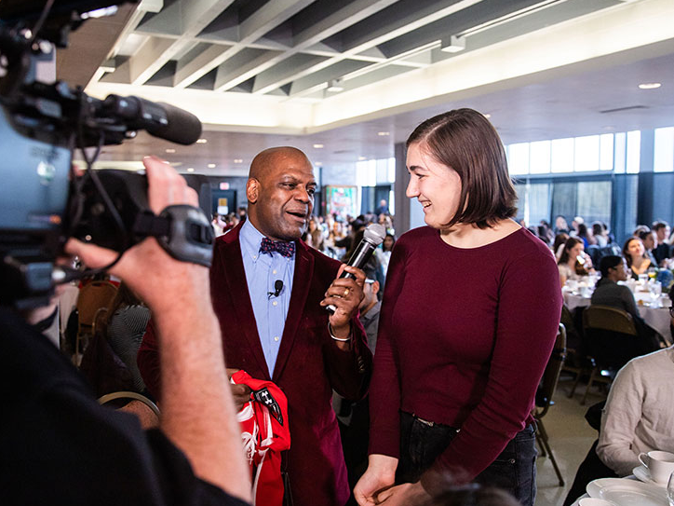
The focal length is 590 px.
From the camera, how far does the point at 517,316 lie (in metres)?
1.45

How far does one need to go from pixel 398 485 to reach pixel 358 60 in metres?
6.13

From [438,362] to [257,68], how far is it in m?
6.02

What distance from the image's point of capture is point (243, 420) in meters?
1.53

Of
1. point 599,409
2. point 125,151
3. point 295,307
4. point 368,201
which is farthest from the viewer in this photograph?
point 368,201

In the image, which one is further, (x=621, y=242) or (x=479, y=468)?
(x=621, y=242)

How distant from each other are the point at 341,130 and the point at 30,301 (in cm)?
948

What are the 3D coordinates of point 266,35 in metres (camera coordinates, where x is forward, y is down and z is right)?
(5.89, -2.19, -0.71)

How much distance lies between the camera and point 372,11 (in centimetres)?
490

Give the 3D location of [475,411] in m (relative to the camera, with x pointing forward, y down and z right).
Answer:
(1.46, 0.38, 0.33)

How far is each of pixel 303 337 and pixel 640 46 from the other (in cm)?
467

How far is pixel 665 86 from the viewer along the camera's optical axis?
20.9ft

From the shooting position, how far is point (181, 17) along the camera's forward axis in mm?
5340

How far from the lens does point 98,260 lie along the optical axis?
2.21 ft

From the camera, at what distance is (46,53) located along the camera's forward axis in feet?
2.09

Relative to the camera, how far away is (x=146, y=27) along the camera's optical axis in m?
5.24

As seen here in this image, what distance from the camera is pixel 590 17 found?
18.7 ft

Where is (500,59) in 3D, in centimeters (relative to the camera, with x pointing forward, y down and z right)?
(681, -219, 183)

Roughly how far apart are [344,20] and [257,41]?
46.3 inches

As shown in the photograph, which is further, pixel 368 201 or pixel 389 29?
pixel 368 201

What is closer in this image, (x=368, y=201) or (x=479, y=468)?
(x=479, y=468)

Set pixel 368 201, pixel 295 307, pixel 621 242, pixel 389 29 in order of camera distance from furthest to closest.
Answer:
pixel 368 201
pixel 621 242
pixel 389 29
pixel 295 307

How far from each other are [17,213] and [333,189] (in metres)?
22.2
